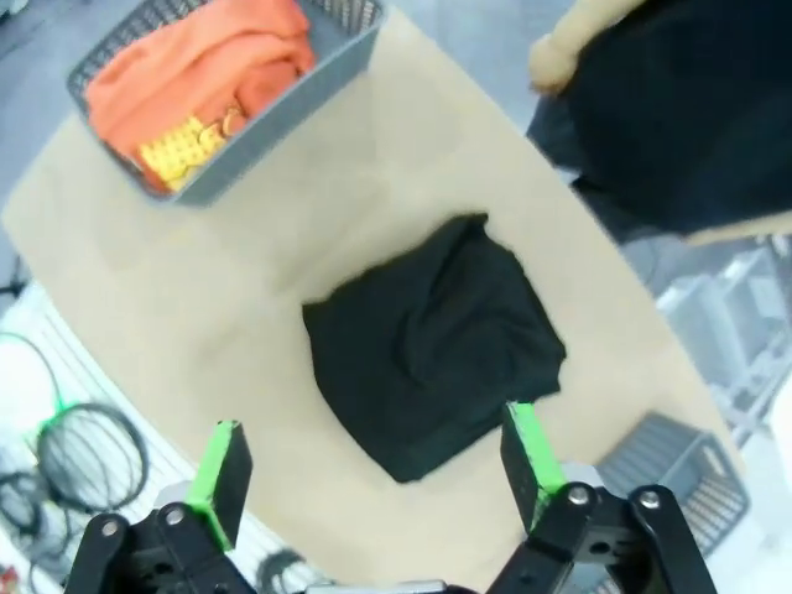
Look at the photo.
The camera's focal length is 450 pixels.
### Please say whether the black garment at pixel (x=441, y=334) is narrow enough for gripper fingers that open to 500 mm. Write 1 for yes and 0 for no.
1

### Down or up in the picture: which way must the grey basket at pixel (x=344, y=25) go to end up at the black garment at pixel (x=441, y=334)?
down

